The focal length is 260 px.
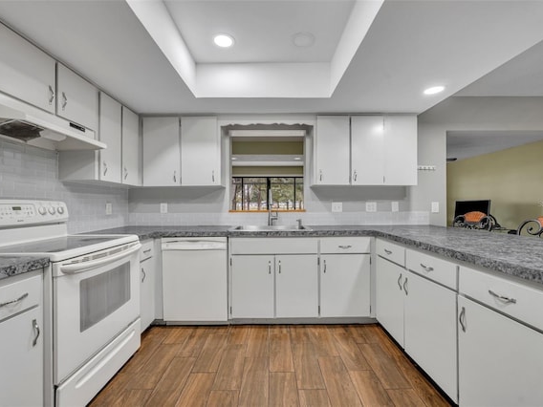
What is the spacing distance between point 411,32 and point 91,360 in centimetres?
253

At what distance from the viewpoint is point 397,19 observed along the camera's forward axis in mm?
1333

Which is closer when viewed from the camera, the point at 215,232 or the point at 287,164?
the point at 215,232

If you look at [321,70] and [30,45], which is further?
[321,70]

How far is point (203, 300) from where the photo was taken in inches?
93.6

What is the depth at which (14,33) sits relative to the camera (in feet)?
4.52

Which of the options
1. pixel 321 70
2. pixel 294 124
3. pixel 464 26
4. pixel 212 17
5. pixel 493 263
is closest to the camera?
pixel 493 263

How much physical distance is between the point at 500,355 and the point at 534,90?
3.16m

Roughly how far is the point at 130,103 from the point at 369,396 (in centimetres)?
292

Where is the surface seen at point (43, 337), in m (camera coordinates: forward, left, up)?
(1.18, 1.05, -0.62)

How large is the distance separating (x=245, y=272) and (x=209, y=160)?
1205mm

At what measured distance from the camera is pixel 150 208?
295 centimetres

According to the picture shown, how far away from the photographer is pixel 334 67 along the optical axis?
2.16 metres

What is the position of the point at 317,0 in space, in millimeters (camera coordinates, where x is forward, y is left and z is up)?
(1592, -279, 1230)

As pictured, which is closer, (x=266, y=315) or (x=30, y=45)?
(x=30, y=45)

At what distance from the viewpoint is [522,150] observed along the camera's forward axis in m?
5.50

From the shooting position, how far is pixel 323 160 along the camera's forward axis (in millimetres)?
2726

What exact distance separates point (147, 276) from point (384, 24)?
8.03ft

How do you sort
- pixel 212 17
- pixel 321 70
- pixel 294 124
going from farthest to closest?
pixel 294 124
pixel 321 70
pixel 212 17

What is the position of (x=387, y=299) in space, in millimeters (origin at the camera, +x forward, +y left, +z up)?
(2161, -947, -786)

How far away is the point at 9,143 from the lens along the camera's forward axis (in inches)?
63.3

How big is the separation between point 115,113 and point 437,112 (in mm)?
3336

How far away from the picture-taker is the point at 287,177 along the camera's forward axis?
3.37 m
